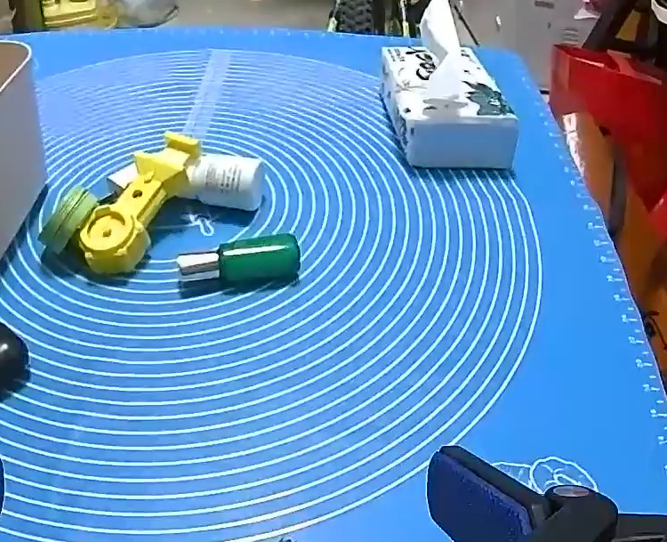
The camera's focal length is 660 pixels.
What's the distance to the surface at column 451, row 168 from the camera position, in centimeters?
Approximately 53.4 cm.
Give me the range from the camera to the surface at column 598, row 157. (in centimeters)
Somewhere near 77.9 cm.
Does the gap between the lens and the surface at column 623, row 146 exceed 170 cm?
no
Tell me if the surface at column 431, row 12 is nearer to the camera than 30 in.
yes
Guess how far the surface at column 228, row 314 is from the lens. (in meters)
I'd estimate 0.400 m.
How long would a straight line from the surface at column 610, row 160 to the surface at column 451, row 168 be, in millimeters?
roughly 378 mm
